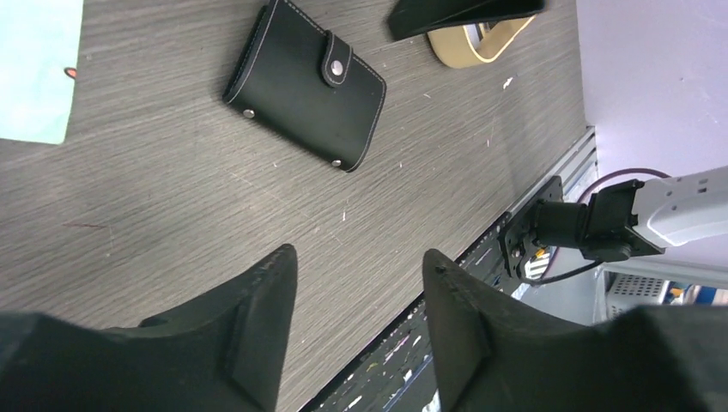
Estimate the camera's range to point <398, 340>. Answer in mm.
I'd say 348 mm.
Using depth, how far is point <374, 375> from point <33, 50> (mm)?
They're about 314 mm apart.
How far away from the viewer does point <33, 43> sit (mm)?
161 mm, roughly.
Point <137, 211> is how far from the camera (mm)?
Close to 194 mm.
Tell me how far into the scene point <374, 375> sits, measured from the camera. Answer in mm.
It's about 328 mm away.
